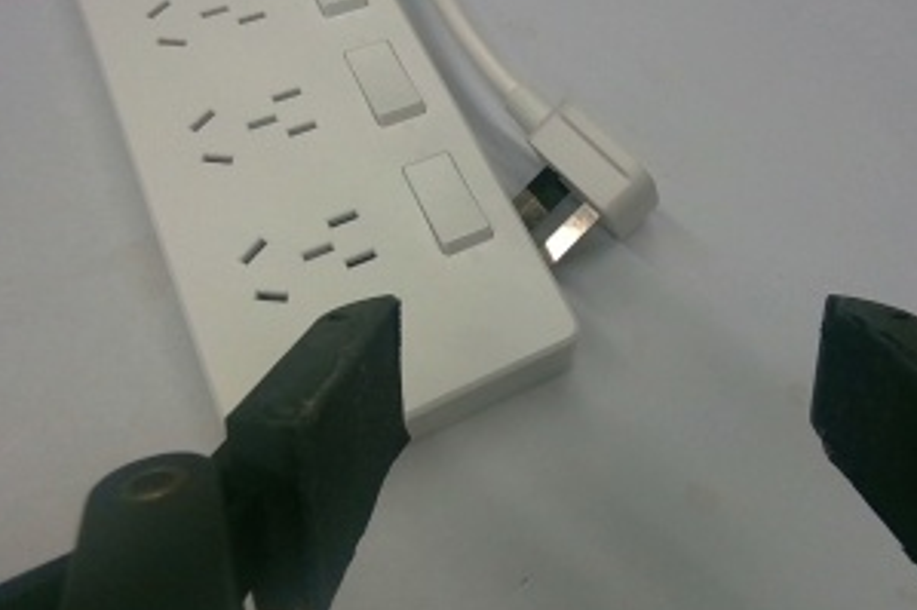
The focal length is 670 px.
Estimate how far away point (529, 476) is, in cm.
17.6
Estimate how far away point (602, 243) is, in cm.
20.5
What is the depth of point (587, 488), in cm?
17.6
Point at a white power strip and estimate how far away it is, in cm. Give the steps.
Position in the image: (329, 200)
Opposite edges: (151, 214), (455, 109)
Size in the image = √((455 − 151)² + (214 − 109)²) = 322 px
Actual size ≈ 8.3 cm
Distance from the camera = focal length × actual size ÷ size in the image = 670 × 8.3 ÷ 322 = 17.3 cm
